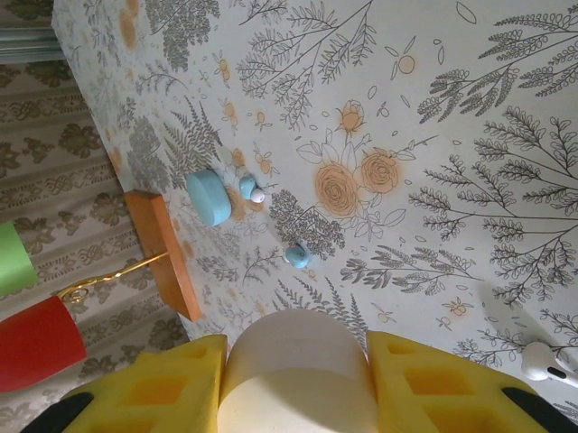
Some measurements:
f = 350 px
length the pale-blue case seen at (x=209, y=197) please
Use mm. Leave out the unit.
57

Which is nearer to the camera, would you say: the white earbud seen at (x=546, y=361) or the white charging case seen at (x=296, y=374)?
white charging case

